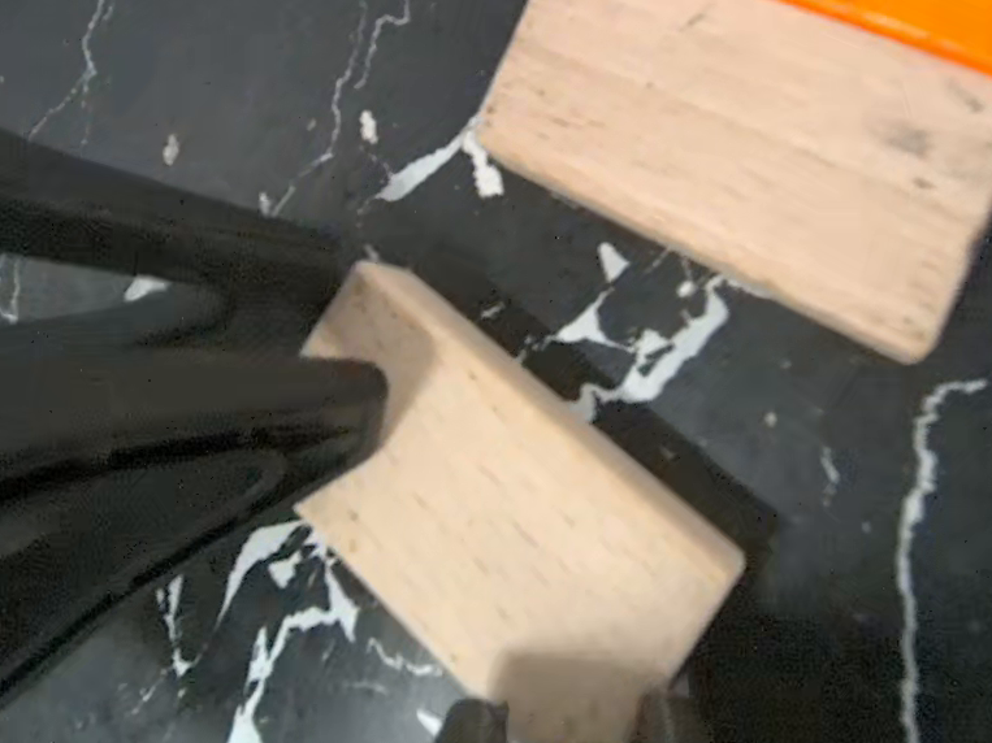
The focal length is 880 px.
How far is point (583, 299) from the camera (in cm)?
11.9
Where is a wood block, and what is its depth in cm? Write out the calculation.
Location: (554, 574)
Opposite edges: (399, 618), (572, 413)
Span in pixels = sqrt((572 - 399)**2 + (618 - 413)**2) = 268 px
Physical span ~ 3.0 cm
Distance = focal length * physical span / span in pixels = 880 * 3.0 / 268 = 9.9 cm
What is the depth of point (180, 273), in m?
0.095
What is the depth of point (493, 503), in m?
0.101
